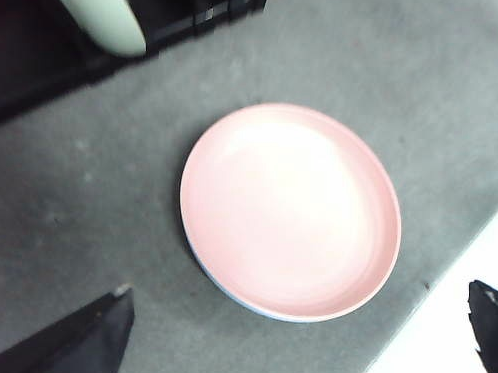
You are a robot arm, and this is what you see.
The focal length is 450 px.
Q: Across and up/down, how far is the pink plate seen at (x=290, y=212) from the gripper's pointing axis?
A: It's 1.1 centimeters to the left and 9.8 centimeters down.
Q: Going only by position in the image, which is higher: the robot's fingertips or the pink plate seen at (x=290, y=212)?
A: The pink plate seen at (x=290, y=212) is higher in the image.
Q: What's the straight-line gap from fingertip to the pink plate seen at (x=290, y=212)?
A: I estimate 29.9 centimeters.
